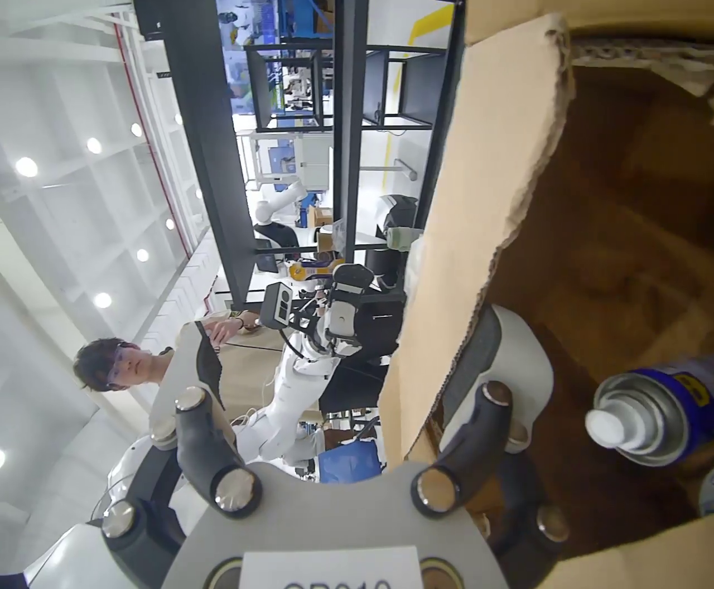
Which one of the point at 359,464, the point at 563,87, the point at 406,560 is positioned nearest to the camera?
the point at 406,560

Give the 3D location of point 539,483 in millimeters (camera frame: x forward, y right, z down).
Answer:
(72, 53, 54)

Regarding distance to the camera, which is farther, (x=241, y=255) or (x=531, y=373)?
(x=241, y=255)

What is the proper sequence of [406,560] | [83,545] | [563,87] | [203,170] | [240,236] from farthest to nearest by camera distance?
[240,236], [203,170], [83,545], [563,87], [406,560]

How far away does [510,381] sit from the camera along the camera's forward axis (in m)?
0.08

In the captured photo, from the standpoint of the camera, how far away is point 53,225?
2.89 m

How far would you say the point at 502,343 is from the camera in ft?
0.26

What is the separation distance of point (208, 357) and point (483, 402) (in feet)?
0.30

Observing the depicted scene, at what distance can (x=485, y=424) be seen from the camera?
0.07 m

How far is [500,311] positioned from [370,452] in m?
1.48

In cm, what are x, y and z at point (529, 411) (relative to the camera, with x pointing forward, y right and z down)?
(7.5, 5.1, 3.4)

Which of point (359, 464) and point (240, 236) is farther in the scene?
point (359, 464)

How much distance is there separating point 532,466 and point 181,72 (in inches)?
27.51

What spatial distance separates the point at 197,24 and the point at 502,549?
0.83 metres

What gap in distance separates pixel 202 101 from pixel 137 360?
87.6 centimetres

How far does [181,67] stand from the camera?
460 mm

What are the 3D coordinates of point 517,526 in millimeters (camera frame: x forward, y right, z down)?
(63, 42, 58)

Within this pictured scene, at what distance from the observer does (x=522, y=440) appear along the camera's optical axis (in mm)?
74

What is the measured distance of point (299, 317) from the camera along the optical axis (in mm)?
433

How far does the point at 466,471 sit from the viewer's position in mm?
60

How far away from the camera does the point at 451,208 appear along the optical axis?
126mm

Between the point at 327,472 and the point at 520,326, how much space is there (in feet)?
4.99

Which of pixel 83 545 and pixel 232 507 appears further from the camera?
pixel 83 545
